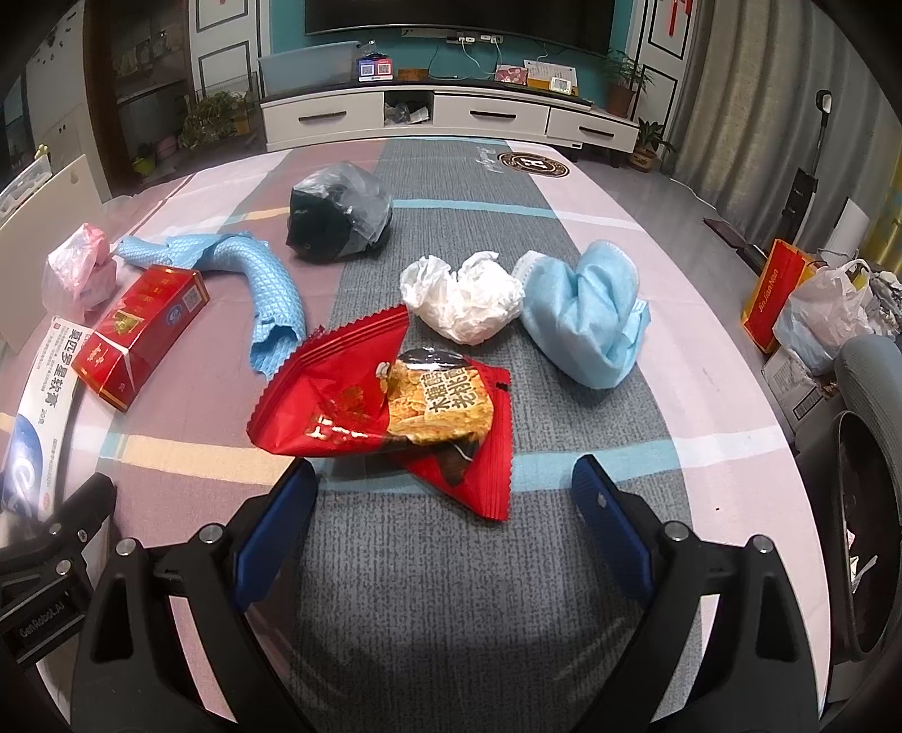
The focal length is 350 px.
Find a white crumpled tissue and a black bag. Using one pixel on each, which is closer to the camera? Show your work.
White crumpled tissue: pixel (463, 296), depth ≈ 14.3 cm
Black bag: pixel (339, 212), depth ≈ 17.3 cm
Compare the depths: 14.3 < 17.3
Closer to the camera: white crumpled tissue
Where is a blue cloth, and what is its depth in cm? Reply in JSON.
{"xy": [260, 282], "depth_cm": 15.7}
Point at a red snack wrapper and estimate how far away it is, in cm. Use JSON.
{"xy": [389, 406], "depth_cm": 10.6}
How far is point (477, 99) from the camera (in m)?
1.345
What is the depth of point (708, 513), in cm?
11.0
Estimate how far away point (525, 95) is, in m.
1.338
